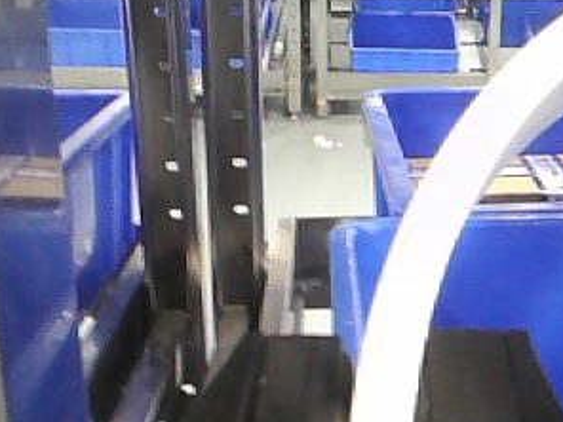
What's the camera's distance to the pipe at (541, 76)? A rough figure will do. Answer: 11 centimeters
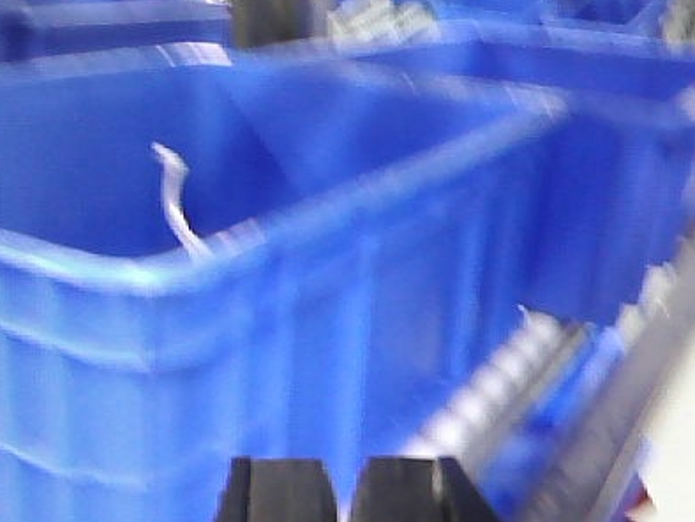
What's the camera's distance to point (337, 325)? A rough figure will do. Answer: 37 centimeters
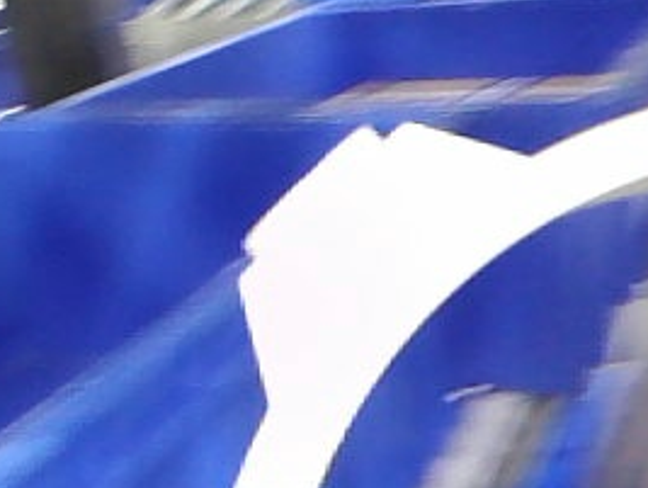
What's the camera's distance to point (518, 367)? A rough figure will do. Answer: 67 centimeters
